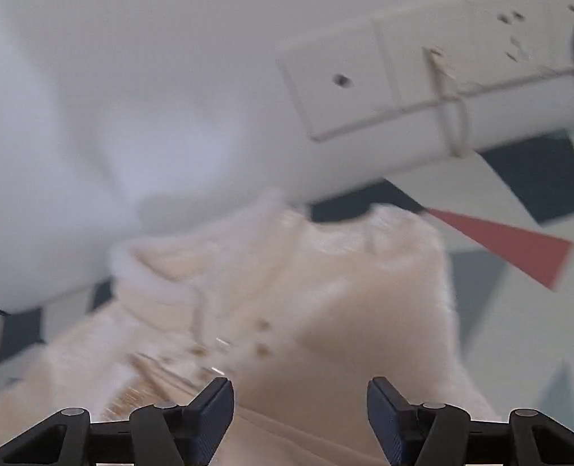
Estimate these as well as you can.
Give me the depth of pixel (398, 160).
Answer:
0.407 m
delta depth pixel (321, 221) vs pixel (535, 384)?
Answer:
0.184 m
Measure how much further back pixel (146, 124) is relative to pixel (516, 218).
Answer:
0.056 m
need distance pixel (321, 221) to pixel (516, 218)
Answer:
0.177 m
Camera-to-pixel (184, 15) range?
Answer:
0.313 m
